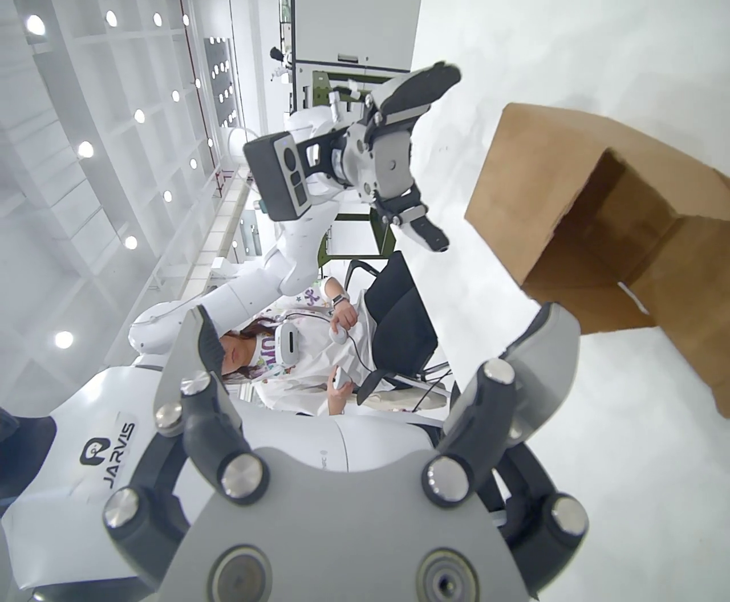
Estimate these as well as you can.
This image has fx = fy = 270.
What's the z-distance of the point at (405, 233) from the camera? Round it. around 27 centimetres
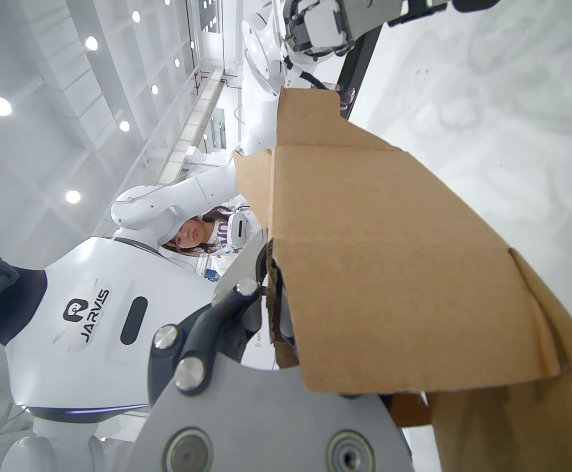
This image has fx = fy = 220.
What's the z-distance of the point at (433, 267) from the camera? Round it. around 6 centimetres
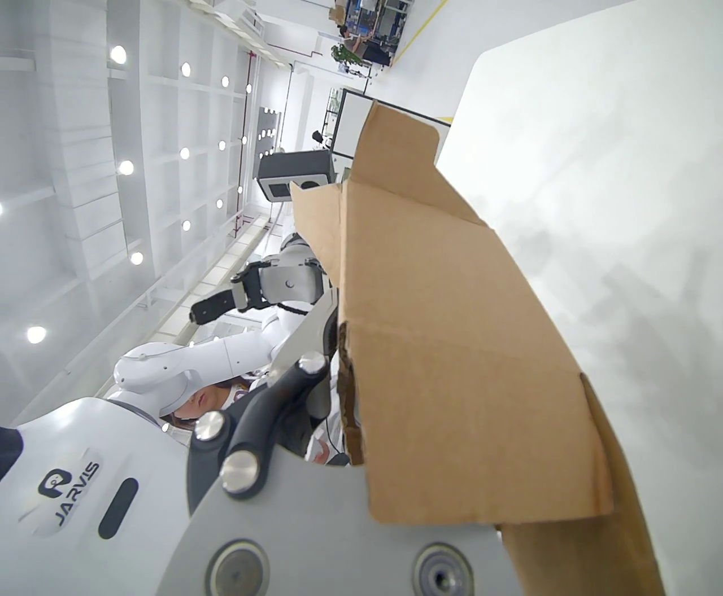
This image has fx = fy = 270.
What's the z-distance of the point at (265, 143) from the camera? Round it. around 621 centimetres
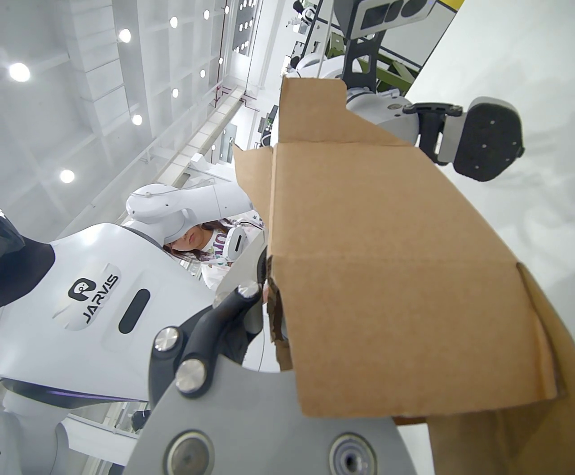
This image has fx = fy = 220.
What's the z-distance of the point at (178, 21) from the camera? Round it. around 421 centimetres
